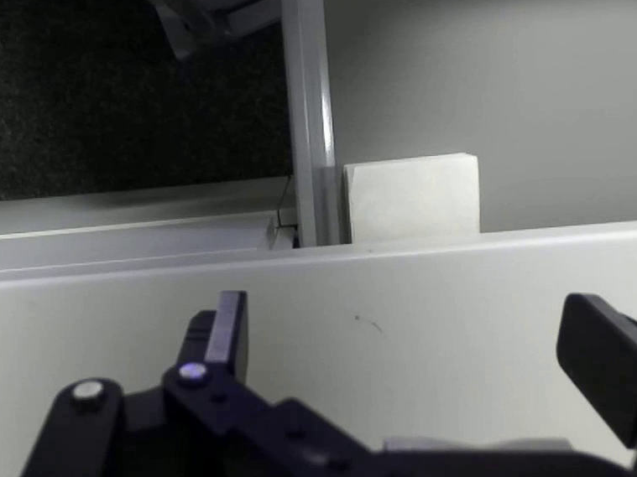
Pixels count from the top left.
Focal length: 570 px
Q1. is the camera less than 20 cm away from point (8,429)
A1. No.

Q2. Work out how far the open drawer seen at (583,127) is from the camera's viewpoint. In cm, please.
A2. 50.0

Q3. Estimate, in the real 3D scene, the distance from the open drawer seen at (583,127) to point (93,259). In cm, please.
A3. 41.3

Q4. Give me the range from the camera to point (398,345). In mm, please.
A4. 353

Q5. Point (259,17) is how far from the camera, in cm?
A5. 112.1

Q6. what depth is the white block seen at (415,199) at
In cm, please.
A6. 48.6

